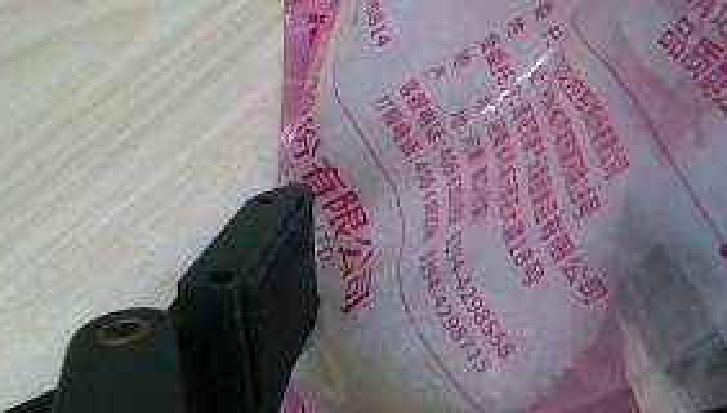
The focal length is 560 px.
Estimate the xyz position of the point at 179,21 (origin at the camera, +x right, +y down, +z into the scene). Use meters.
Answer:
(-0.057, -0.058, 0.187)

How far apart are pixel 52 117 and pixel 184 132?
0.036 meters

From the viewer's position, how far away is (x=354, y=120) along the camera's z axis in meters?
0.092

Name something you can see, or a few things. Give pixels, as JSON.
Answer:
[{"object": "bag", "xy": [558, 151]}]

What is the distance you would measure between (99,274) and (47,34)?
0.082m

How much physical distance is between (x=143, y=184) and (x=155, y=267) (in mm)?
25

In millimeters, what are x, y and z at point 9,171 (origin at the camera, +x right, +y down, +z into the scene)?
(-93, -9, 161)

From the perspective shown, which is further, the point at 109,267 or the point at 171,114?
the point at 171,114

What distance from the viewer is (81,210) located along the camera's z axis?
15.7 cm

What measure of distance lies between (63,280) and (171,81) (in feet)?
0.212

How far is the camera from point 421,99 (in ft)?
0.284

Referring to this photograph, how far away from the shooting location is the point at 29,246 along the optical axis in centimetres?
15.2

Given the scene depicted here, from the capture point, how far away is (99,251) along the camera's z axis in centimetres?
15.2

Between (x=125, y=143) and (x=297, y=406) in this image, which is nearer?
(x=297, y=406)

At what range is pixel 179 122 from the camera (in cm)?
17.0

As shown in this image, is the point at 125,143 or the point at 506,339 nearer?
the point at 506,339

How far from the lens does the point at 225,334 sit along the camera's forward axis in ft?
0.213

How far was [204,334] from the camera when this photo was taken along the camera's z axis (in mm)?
65
